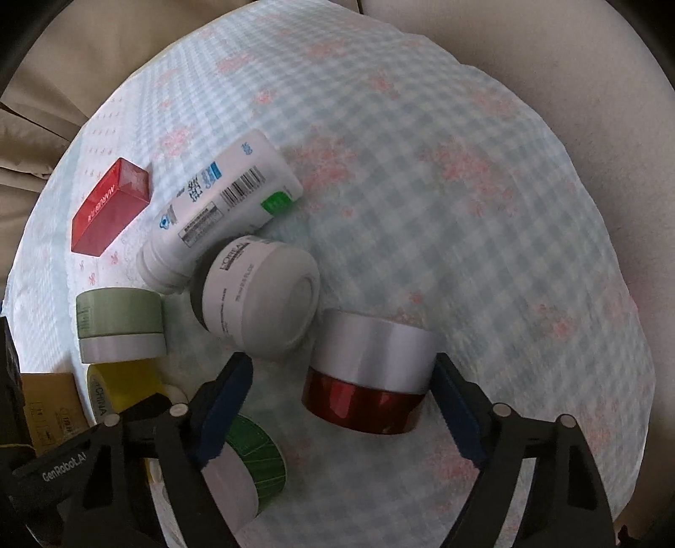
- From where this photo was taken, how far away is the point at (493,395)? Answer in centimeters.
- 11 centimeters
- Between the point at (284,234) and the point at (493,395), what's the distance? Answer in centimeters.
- 15 centimeters
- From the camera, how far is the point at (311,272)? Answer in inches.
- 5 inches
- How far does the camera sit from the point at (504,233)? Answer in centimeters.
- 13 centimeters
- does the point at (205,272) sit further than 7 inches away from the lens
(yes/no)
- no
